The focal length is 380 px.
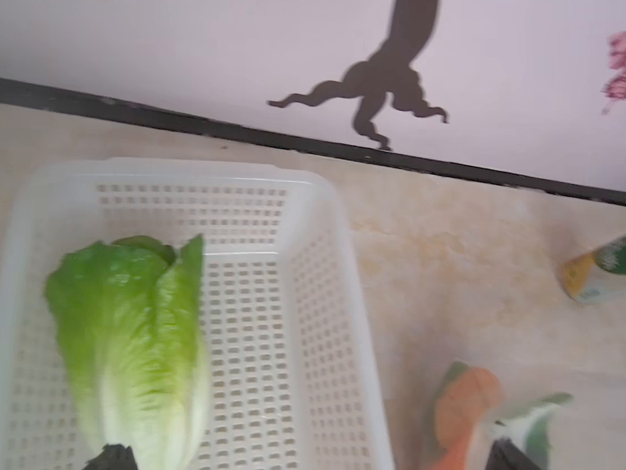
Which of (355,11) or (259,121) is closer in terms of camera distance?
(355,11)

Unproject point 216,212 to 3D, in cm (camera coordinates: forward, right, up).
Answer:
(36.5, -9.4, 2.0)

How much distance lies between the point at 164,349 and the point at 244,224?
15.4 cm

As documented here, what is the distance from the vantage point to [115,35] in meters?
0.402

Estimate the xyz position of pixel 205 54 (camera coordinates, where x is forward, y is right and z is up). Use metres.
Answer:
(0.431, -0.122, 0.190)

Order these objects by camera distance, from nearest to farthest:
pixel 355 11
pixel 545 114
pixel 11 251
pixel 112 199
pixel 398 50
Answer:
pixel 11 251 → pixel 112 199 → pixel 355 11 → pixel 398 50 → pixel 545 114

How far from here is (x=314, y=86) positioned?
1.574 feet

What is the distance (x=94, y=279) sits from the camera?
0.259 meters

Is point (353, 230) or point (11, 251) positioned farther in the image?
point (353, 230)

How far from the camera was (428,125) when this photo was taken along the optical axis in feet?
1.809

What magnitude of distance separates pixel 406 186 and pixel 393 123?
3.33 inches

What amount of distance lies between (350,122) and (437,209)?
6.57 inches

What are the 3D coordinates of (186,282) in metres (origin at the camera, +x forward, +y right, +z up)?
(0.279, -0.095, -0.033)

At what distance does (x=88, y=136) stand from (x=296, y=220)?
252 millimetres

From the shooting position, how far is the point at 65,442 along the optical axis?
0.285 meters

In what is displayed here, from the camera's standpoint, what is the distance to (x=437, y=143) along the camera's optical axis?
0.580 metres

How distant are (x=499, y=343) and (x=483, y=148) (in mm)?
284

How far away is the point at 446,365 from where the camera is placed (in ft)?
1.456

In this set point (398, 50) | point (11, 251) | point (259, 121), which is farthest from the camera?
point (259, 121)

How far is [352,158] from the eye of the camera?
1.799 ft

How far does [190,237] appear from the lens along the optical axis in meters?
0.384

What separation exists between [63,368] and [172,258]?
124mm

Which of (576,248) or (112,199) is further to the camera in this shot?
(576,248)
